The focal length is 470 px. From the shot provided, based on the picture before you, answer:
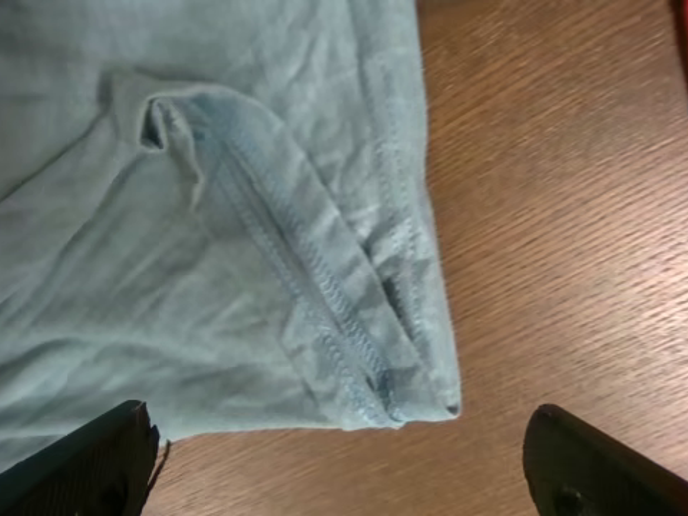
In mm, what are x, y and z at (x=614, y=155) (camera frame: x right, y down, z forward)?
(92, -35, 158)

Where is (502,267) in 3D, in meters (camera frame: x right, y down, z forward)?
(0.058, 0.003, 0.171)

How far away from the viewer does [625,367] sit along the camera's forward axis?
17.5 centimetres

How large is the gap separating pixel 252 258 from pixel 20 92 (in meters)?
0.11

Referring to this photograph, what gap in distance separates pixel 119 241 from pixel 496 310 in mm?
147

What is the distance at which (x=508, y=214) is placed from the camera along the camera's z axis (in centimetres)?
16.6

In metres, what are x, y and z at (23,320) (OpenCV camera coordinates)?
(-0.134, 0.026, 0.192)

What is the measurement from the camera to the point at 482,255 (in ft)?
0.56

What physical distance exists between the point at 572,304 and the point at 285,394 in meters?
0.12

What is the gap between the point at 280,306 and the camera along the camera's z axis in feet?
0.59

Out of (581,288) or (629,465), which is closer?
(629,465)

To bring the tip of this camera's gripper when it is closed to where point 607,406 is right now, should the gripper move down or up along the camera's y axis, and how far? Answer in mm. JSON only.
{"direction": "down", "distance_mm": 23}

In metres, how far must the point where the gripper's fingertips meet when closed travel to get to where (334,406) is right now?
0.09

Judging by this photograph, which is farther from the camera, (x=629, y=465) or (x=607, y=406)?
(x=607, y=406)

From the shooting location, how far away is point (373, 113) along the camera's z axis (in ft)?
0.51

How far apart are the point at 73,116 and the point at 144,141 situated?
28 millimetres

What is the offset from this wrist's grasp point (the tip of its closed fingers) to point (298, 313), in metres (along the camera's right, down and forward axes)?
(-0.016, -0.013, 0.084)

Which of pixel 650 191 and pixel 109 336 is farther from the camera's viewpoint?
pixel 109 336

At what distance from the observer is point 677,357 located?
0.17 m

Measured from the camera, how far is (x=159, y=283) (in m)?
0.18

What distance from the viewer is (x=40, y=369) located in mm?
197

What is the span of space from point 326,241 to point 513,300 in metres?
0.07

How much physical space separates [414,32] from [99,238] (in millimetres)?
139

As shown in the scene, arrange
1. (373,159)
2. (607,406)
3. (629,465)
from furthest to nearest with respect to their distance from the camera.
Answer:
(607,406)
(373,159)
(629,465)

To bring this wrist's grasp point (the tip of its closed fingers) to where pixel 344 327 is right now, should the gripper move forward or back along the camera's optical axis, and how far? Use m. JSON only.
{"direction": "forward", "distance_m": 0.082}

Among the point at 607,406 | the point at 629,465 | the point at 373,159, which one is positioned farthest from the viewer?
the point at 607,406

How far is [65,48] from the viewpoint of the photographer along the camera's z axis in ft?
0.54
